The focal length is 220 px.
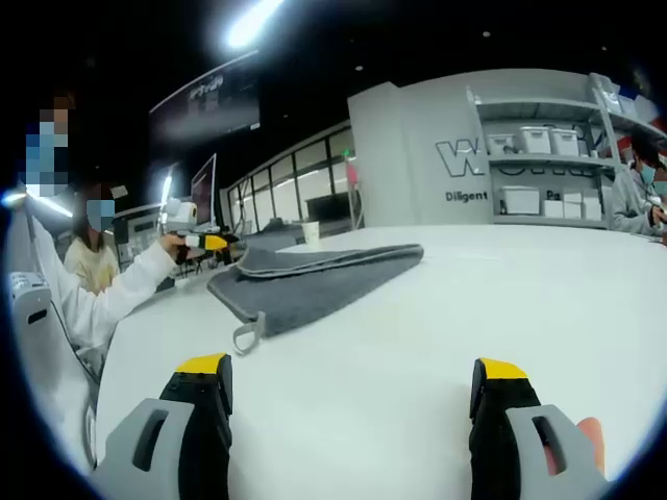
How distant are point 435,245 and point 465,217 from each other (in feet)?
7.21

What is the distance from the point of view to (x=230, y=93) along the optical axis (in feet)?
1.73

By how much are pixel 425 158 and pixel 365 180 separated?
0.87m

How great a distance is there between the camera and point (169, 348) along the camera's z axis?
0.603 feet

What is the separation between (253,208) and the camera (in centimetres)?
547.8

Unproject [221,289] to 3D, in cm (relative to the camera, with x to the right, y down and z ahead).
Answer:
(-22.7, 5.2, 35.7)

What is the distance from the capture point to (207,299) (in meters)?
0.35

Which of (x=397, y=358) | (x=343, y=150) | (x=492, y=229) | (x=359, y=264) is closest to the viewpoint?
(x=397, y=358)

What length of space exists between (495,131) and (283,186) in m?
4.29

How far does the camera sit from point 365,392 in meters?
0.13

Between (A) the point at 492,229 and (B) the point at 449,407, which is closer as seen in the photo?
(B) the point at 449,407

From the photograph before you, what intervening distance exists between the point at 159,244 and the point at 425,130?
2.87 meters

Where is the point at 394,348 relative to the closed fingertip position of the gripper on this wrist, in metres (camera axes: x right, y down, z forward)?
(0.030, 0.019, 0.045)

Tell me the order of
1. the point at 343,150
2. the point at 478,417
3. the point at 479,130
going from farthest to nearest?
1. the point at 343,150
2. the point at 479,130
3. the point at 478,417

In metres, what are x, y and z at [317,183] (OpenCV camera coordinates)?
(-0.556, -1.517, 4.164)

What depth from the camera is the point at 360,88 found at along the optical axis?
2.45m

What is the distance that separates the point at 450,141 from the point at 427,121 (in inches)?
15.50

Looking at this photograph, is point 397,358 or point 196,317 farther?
point 196,317

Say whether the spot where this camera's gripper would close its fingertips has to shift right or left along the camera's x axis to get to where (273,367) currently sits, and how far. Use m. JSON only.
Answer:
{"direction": "left", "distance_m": 0.071}

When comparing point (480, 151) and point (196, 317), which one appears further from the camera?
point (480, 151)

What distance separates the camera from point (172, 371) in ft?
0.47

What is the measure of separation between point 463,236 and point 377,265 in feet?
1.32

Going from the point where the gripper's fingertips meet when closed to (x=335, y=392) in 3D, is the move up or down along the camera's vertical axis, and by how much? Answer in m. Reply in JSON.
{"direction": "down", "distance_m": 0.034}

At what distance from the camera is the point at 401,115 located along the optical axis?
2.35 m

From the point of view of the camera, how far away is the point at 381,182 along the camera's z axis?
275.4 centimetres

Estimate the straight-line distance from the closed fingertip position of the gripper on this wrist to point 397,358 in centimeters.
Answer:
4.8

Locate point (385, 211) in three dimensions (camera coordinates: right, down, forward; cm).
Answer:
(52.4, -64.2, 284.3)
